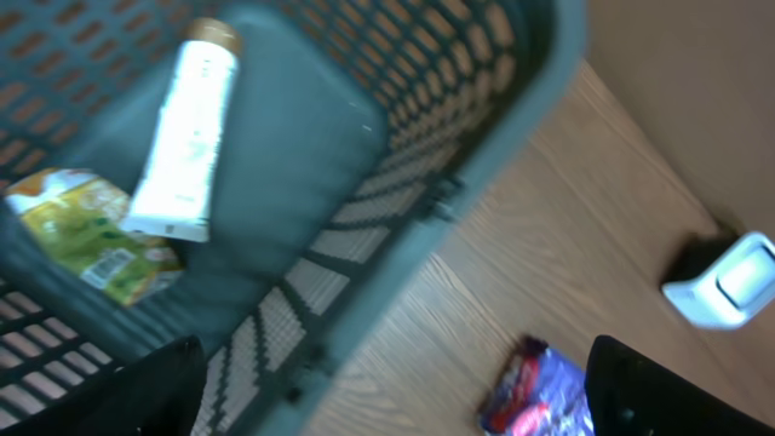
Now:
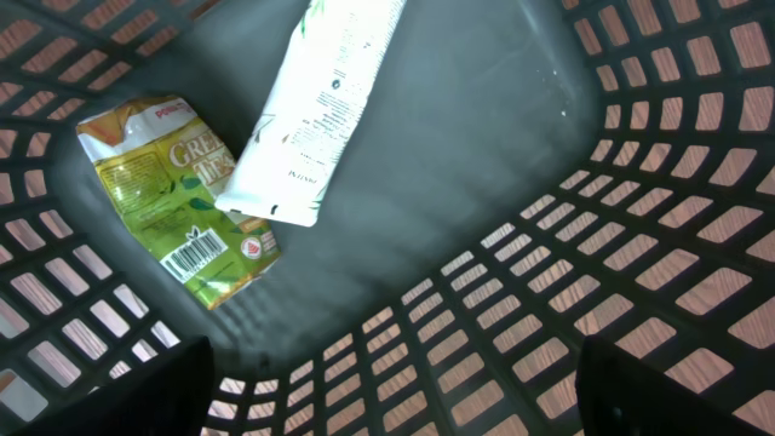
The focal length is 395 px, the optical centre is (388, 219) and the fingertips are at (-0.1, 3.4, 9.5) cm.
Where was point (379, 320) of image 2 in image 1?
[270, 298]
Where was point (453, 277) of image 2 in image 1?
[320, 248]
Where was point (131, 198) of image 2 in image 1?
[53, 234]
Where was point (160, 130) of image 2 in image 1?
[71, 183]
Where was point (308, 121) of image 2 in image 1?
[181, 159]
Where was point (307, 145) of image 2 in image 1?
[184, 174]
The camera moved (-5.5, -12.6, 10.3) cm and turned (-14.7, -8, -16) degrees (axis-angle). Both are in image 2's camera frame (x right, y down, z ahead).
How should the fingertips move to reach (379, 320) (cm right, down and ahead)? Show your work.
In image 1: (270, 298)
Lens distortion: small
Without the rotation = (270, 298) rotated by (14.7, 8, 16) degrees = (326, 169)
Shift in y = 169 - 320 = -151 px
Pixels from centre = 169 - 219 = -50 px
Depth = (focal length * move down - pixels from centre * move ahead) / shift = (395 * (-12.6) - (-50) * 10.3) / (-151) = (-4977 - (-515)) / (-151) = -4462 / (-151) = 29.5 cm
Right of the camera = (x - centre x) * depth / focal length = (379 - 388) * 29.5 / 395 = -0.7 cm
Down from the camera = (y - centre y) * depth / focal length = (320 - 219) * 29.5 / 395 = 7.5 cm
From the fingertips = (right, down, depth) - fingertips = (-0.7, 7.5, 29.5) - (-0.1, 3.4, 9.5) = (-0.6, 4.1, 20.0) cm
Between the fingers? no
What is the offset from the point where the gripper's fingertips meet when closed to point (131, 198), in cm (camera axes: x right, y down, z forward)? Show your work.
In image 1: (53, 234)
Lens distortion: small
Without the rotation = (53, 234) rotated by (14.7, 8, 16) degrees = (146, 54)
Shift in y = 54 - 198 = -144 px
Pixels from centre = 54 - 219 = -165 px
Depth = (focal length * move down - pixels from centre * move ahead) / shift = (395 * (-12.6) - (-165) * 10.3) / (-144) = (-4977 - (-1699.5)) / (-144) = -3277.5 / (-144) = 22.8 cm
Right of the camera: about -15.0 cm
Down from the camera: about -1.3 cm
From the fingertips = (right, down, depth) - fingertips = (-15.0, -1.3, 22.8) - (-0.1, 3.4, 9.5) = (-14.9, -4.7, 13.3) cm
Between the fingers? no
